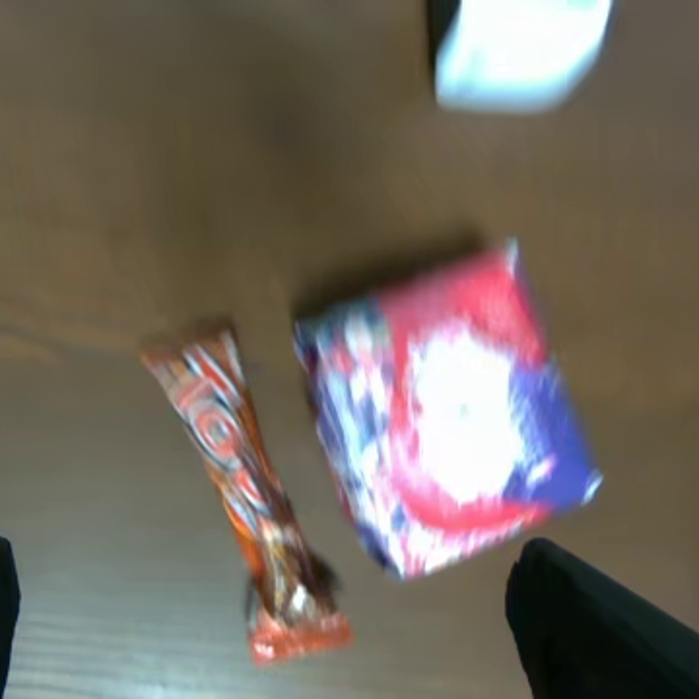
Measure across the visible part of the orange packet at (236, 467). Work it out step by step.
True size ≈ 17.2 cm
Endpoints: (188, 336), (305, 653)
Apparent size = sqrt((305 - 188)^2 + (653 - 336)^2) = 338 px
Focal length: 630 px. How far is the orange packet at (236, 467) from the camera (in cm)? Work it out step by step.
Depth = focal length * true size / apparent size = 630 * 17.2 / 338 = 32.1 cm
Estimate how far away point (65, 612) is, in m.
0.321
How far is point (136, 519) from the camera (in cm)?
33.2
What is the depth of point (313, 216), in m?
0.367
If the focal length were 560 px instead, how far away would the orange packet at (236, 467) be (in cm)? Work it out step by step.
Depth = focal length * true size / apparent size = 560 * 17.2 / 338 = 28.5 cm
